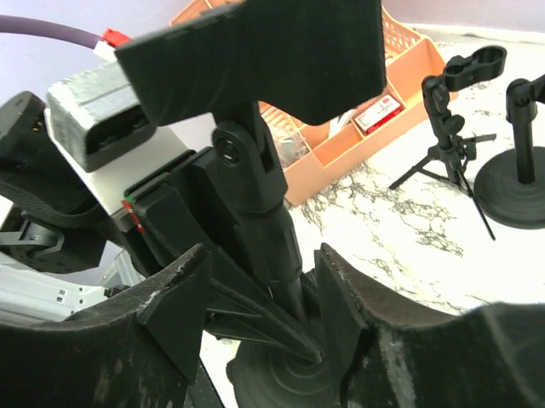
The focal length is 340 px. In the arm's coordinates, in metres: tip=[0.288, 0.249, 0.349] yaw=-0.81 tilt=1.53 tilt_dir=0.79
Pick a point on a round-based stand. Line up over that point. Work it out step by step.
Round-based stand: pixel (513, 203)
Going straight down, the gripper lands at: (267, 254)
Gap right in the image: about 0.161 m
Gap up in the image: about 0.167 m
Image right, in the arm's axes = (cos(yaw), sin(yaw)) = (cos(-0.81), sin(-0.81)) = (0.689, -0.724)
Image up, in the arm's axes = (-sin(yaw), cos(yaw)) = (0.724, 0.689)
Move = gap right * image right + gap up * image up = 0.161 * (0.689, -0.724) + 0.167 * (0.724, 0.689) = (0.232, -0.002) m
Goal = tip + move = (0.288, 0.249) + (0.232, -0.002) = (0.520, 0.247) m
Distance to move = sqrt(0.232^2 + (-0.002)^2) = 0.232 m
Lined up to begin with (within 0.02 m)? 0.232 >= 0.02, so no
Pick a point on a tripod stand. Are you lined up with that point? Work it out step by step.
Tripod stand: pixel (455, 150)
Going straight down, the gripper lands at: (267, 254)
Gap right in the image: about 0.118 m
Gap up in the image: about 0.212 m
Image right, in the arm's axes = (cos(yaw), sin(yaw)) = (cos(-0.81), sin(-0.81)) = (0.689, -0.724)
Image up, in the arm's axes = (-sin(yaw), cos(yaw)) = (0.724, 0.689)
Move = gap right * image right + gap up * image up = 0.118 * (0.689, -0.724) + 0.212 * (0.724, 0.689) = (0.235, 0.061) m
Goal = tip + move = (0.288, 0.249) + (0.235, 0.061) = (0.523, 0.310) m
Distance to move = sqrt(0.235^2 + 0.061^2) = 0.243 m
Lined up (within 0.02 m)? 0.243 >= 0.02, so no
